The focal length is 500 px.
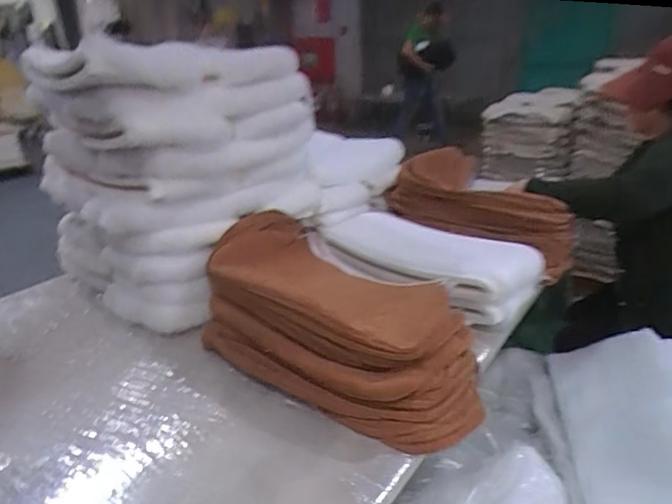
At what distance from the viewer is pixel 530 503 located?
97.1 cm

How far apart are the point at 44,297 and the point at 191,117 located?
0.581 metres

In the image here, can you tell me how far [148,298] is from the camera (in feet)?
3.236

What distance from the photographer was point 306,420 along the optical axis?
0.763 metres

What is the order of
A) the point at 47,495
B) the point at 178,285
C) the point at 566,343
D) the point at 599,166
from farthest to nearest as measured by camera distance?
1. the point at 599,166
2. the point at 566,343
3. the point at 178,285
4. the point at 47,495

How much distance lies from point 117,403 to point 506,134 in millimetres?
2203

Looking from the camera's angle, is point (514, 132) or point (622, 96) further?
point (514, 132)

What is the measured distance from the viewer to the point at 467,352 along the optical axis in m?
0.798

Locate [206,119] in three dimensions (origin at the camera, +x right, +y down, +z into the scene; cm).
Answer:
(-25.1, -25.6, 96.6)

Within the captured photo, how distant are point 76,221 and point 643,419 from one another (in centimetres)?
130.2

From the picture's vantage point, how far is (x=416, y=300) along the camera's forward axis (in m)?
0.836

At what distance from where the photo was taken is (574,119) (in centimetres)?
216.3

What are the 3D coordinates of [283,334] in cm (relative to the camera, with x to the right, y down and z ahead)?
(-8.4, 13.3, 80.5)

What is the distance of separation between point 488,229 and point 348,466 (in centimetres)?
66.1

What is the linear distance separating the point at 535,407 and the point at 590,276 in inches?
57.39

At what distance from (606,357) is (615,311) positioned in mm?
256

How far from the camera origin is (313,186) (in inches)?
46.70

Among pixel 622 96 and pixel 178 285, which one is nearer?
pixel 178 285

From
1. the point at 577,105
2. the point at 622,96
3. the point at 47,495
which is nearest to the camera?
the point at 47,495

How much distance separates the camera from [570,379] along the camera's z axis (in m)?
1.260

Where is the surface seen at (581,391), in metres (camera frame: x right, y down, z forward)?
(0.600, 0.341, 1.220)

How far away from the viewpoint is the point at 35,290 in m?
1.197
